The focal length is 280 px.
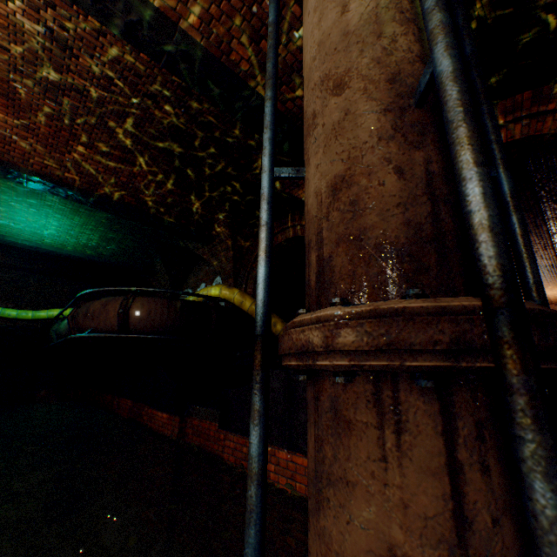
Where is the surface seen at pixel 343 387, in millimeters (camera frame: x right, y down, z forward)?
(266, 448, 1144)

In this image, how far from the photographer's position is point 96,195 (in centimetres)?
709

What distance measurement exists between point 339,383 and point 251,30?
179 inches

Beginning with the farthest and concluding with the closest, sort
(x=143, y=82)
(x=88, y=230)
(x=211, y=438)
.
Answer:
1. (x=88, y=230)
2. (x=211, y=438)
3. (x=143, y=82)

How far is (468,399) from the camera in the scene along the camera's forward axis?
3.11ft

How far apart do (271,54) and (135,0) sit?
240cm

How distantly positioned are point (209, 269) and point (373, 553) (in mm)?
11162

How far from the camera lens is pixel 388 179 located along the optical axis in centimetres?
127

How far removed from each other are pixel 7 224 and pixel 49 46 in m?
7.61

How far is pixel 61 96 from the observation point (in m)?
4.89

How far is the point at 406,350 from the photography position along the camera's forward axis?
92cm

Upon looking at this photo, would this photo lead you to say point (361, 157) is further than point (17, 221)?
No

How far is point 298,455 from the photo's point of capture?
11.8 ft

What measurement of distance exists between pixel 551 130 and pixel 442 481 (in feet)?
18.9

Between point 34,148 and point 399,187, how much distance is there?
25.1 feet

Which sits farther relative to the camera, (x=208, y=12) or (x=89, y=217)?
(x=89, y=217)

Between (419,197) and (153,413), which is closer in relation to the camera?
(419,197)

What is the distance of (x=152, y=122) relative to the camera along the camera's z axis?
5.35 meters

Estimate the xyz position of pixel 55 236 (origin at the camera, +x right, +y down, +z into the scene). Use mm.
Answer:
(-7915, -1497, 9875)

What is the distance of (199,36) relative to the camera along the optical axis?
369 centimetres

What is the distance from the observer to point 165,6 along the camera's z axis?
338cm

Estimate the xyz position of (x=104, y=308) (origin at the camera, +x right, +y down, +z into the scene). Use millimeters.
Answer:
(-4023, 696, 6453)

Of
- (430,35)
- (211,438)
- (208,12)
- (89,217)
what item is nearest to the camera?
(430,35)
